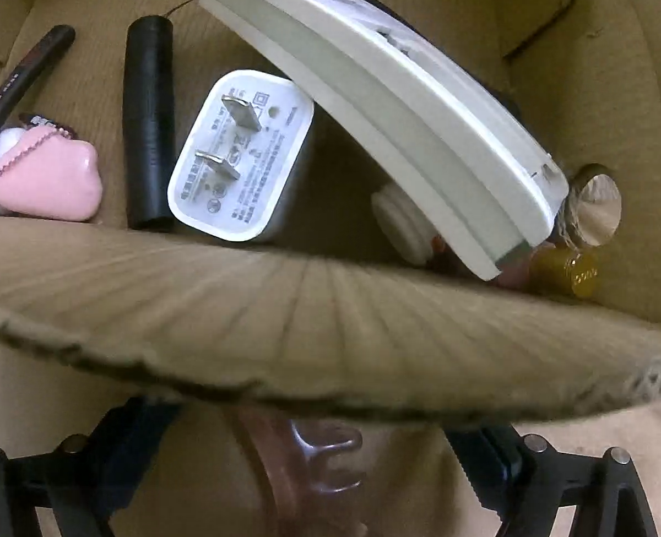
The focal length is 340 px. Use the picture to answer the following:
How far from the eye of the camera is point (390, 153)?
70mm

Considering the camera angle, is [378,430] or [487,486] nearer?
[487,486]

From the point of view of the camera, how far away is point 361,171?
0.114 m

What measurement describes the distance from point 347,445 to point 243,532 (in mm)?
47

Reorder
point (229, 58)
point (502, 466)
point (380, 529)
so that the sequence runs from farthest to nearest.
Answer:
point (229, 58), point (380, 529), point (502, 466)

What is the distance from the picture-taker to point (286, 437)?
0.093m

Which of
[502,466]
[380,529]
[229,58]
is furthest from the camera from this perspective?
[229,58]

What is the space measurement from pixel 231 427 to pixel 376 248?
7.3 cm

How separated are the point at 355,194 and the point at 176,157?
6.4 centimetres

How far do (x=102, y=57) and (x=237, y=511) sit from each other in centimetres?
19.0

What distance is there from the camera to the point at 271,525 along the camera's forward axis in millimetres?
85

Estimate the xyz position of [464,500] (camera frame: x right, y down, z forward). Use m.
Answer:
(0.048, 0.080, 0.091)

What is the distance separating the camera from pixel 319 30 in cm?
6.4

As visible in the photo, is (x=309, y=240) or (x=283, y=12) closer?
(x=283, y=12)

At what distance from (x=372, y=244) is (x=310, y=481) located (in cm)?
7.9

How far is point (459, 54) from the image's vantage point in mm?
111

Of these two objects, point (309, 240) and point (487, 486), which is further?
point (309, 240)

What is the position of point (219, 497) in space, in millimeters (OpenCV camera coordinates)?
(-34, 73, 86)

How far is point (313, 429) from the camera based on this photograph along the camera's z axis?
9.5 centimetres

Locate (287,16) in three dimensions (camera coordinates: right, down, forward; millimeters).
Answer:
(-9, -63, 67)

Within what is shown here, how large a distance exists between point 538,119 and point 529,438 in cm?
11.7

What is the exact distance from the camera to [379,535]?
8.7 cm

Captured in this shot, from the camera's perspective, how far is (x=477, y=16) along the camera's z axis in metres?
0.110
